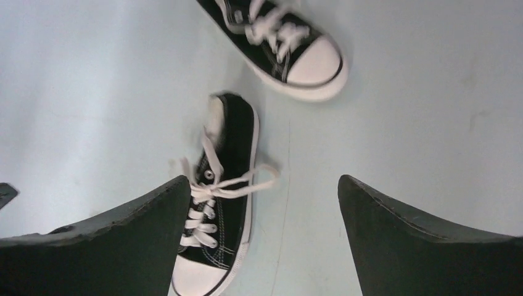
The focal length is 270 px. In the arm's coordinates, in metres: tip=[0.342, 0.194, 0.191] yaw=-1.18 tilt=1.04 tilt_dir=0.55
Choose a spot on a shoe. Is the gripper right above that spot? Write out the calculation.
Shoe: at (216, 232)
Spot straight below the gripper: (302, 182)
Gap right in the image: about -0.097 m
Gap up in the image: about -0.057 m
Image right, in the arm's axes = (cos(yaw), sin(yaw)) = (cos(-1.18), sin(-1.18)) = (0.381, -0.925)
Image up, in the arm's axes = (-sin(yaw), cos(yaw)) = (0.925, 0.381)
Move = gap right * image right + gap up * image up = -0.097 * (0.381, -0.925) + (-0.057) * (0.925, 0.381) = (-0.090, 0.068) m
New position = tip + move = (0.342, 0.194) + (-0.090, 0.068) = (0.252, 0.262) m
Length of the move = sqrt((-0.090)^2 + 0.068^2) = 0.113 m
Lined up (within 0.02 m)? 0.113 >= 0.02, so no
